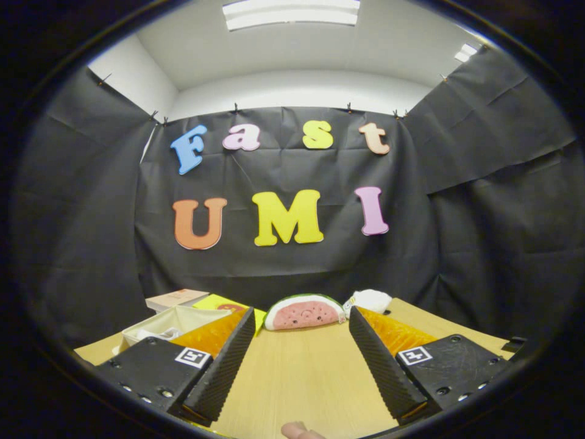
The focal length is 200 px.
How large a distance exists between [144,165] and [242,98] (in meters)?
0.905

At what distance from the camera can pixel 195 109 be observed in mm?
1162

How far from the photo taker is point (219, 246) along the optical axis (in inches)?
38.35

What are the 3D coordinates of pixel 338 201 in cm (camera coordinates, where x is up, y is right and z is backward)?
(11.2, 24.6, -103.4)

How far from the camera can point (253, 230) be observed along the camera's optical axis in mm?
1002

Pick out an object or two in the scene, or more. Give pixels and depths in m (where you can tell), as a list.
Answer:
- wooden table (300, 378)
- pale open box (169, 323): 0.393 m
- flat cardboard box (177, 297): 0.659 m
- watermelon-slice plush (304, 312): 0.611 m

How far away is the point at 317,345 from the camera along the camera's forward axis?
486 millimetres

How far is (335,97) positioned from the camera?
3.853ft

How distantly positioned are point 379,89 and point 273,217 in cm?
155.8

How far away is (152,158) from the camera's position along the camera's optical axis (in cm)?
103.3

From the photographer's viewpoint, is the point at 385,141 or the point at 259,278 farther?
the point at 385,141

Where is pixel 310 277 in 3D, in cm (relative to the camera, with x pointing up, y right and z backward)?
(-33.4, 8.8, -95.4)

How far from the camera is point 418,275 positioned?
93.0cm

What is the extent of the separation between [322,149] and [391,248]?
2.515ft

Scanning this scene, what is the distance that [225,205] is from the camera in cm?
102.2

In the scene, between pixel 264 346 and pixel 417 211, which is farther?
pixel 417 211

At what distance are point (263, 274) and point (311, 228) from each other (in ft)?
1.186

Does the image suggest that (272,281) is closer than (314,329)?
No
